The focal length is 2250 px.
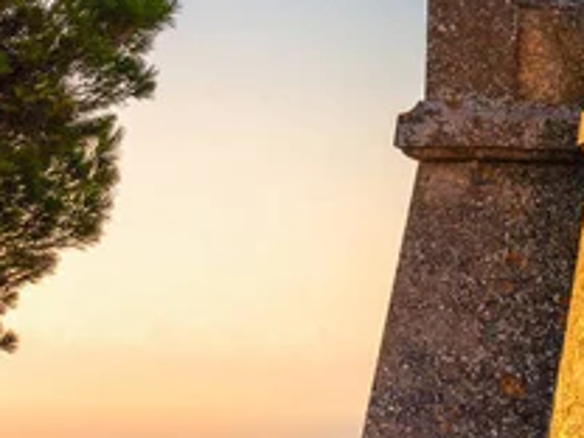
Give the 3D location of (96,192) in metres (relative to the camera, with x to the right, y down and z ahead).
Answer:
(-1.28, -0.18, 14.79)

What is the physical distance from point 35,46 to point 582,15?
348cm

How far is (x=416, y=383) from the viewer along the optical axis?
14.3 m

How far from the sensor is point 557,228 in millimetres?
14242

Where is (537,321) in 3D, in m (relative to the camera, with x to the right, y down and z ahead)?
(1.54, 0.65, 14.18)

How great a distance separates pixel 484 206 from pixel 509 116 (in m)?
0.59

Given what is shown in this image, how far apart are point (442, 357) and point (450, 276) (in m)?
0.53

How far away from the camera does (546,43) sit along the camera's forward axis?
1442 cm

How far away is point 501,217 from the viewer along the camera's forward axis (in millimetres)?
14355

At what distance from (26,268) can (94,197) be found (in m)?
0.66

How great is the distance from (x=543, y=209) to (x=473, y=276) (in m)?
0.61

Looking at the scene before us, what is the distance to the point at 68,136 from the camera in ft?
47.1

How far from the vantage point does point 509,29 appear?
47.5 ft

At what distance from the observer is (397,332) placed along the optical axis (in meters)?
14.5

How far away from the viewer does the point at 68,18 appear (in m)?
14.0

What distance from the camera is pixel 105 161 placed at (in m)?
14.8

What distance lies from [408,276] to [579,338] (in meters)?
1.55

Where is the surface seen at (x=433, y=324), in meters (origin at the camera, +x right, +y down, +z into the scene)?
(0.90, 0.67, 14.34)
